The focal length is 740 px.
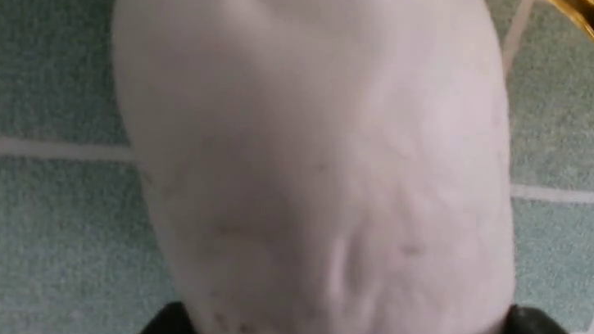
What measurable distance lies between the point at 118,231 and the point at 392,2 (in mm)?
66

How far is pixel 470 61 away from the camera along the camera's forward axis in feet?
0.289

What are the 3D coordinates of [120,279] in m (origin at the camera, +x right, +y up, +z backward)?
(-0.030, -0.019, -0.129)

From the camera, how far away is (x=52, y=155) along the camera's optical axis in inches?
4.65

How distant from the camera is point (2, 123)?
0.374 ft

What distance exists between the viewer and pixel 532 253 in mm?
151

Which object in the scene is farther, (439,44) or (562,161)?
(562,161)

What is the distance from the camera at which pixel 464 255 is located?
0.300 ft

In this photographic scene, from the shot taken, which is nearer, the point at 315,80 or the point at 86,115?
the point at 315,80

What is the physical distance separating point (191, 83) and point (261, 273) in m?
0.024

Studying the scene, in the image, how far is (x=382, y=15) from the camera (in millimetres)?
82

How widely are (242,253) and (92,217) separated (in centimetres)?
4.5

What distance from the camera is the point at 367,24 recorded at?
0.268 feet

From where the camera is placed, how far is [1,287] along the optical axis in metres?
0.124

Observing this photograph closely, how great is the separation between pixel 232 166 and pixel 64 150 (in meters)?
0.045

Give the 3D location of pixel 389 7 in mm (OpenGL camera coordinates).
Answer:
(10, 18, -82)

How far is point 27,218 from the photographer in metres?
0.121

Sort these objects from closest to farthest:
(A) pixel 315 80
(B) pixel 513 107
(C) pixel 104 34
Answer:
(A) pixel 315 80 → (C) pixel 104 34 → (B) pixel 513 107

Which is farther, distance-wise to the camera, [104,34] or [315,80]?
[104,34]

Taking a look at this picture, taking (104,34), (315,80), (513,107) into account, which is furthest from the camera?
(513,107)

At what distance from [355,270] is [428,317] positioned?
1.2 centimetres

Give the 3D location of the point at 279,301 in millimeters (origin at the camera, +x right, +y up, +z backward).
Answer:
(-2, -16, -89)
